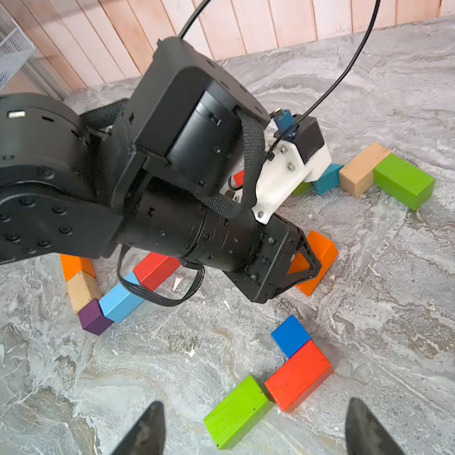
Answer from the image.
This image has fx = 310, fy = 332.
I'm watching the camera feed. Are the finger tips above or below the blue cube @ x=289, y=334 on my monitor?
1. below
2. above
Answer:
1
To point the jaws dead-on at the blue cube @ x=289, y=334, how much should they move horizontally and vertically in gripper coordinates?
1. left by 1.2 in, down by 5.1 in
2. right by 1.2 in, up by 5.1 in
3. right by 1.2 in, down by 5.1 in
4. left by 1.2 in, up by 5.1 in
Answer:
3
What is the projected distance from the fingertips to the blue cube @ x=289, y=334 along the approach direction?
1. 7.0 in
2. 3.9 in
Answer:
1
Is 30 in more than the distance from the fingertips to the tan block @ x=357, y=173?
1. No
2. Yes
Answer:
2
